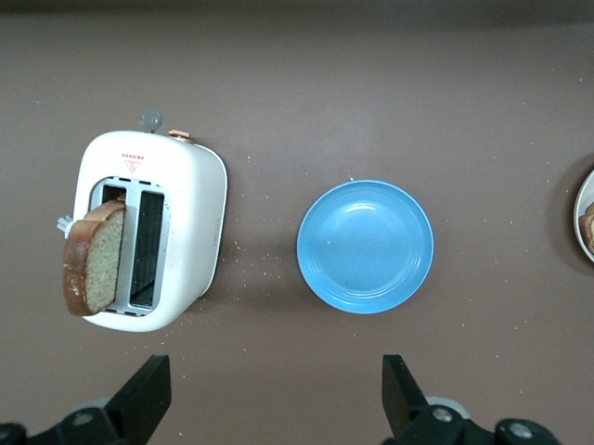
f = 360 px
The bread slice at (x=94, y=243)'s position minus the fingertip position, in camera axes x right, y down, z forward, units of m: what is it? (-0.179, -0.047, 0.164)
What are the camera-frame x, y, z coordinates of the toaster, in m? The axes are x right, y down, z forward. (-0.134, -0.050, 0.376)
